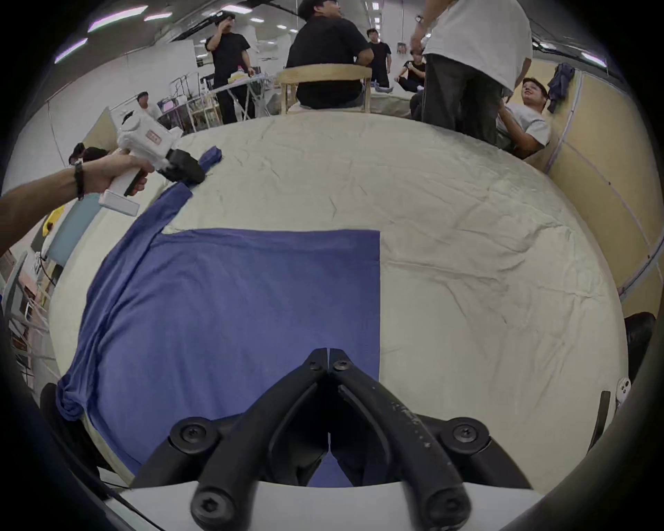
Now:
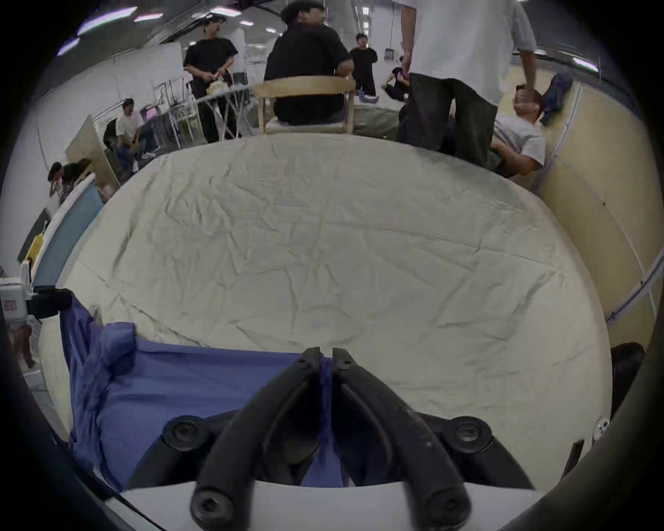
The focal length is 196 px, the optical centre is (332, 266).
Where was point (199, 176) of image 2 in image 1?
[233, 142]
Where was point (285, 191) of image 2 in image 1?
[317, 146]
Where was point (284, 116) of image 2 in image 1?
[305, 101]
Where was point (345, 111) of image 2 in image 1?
[363, 98]
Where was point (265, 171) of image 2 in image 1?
[297, 135]
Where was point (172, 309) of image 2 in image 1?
[212, 224]
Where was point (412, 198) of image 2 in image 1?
[428, 155]
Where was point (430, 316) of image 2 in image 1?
[452, 227]
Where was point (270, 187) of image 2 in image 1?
[303, 144]
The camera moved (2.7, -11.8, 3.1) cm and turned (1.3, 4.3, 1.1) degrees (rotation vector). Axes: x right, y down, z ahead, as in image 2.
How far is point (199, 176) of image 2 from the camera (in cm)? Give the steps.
Match in image 1: (233, 142)
Lens distortion: too large to triangulate
Depth by eye ≈ 44.3 cm
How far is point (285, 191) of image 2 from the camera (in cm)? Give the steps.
Match in image 1: (317, 146)
Lens distortion: too large to triangulate
Depth by eye ≈ 37.9 cm
